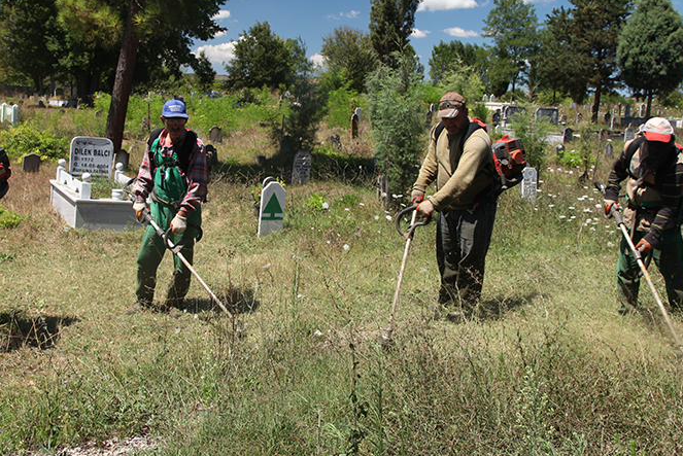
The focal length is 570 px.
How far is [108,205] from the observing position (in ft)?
26.0

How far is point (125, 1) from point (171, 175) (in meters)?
9.35

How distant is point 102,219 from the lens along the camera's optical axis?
7967mm

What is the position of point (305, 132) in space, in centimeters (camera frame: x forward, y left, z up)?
(1328, 87, 227)

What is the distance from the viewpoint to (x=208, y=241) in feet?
25.8

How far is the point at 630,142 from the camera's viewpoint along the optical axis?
15.9 feet

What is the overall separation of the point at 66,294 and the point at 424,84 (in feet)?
40.7

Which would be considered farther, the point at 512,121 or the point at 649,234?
the point at 512,121

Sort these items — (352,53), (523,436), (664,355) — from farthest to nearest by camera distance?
(352,53)
(664,355)
(523,436)

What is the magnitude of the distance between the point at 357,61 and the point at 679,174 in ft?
107

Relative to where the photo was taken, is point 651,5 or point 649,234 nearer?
point 649,234

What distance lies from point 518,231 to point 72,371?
6384 millimetres

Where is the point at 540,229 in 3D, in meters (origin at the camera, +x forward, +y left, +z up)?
(8.25, -2.72, 0.01)

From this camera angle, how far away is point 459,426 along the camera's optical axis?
113 inches

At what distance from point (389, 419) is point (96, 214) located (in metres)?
6.42

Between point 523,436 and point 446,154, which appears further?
point 446,154

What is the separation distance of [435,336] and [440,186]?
1455mm

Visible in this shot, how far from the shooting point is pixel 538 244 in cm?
766

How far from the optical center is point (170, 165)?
15.7ft

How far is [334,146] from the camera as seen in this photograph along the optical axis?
15.8 metres

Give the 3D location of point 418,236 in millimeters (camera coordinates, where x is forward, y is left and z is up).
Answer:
(7782, -1011, -96)

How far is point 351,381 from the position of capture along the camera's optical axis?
3.19 metres

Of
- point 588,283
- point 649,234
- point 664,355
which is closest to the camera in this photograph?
point 664,355
